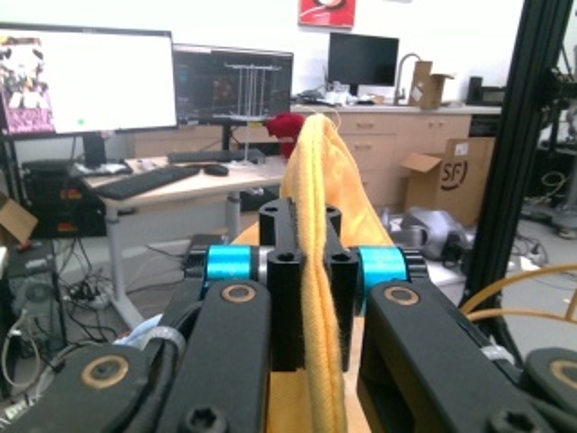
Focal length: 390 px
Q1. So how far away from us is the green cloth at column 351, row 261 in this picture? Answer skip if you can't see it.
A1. skip

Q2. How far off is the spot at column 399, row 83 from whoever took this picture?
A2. Approximately 3.41 m.

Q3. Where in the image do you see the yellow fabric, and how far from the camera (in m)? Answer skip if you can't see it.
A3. column 320, row 271, 0.09 m

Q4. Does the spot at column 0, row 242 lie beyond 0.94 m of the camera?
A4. Yes.

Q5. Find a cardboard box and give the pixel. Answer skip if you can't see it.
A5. column 453, row 177

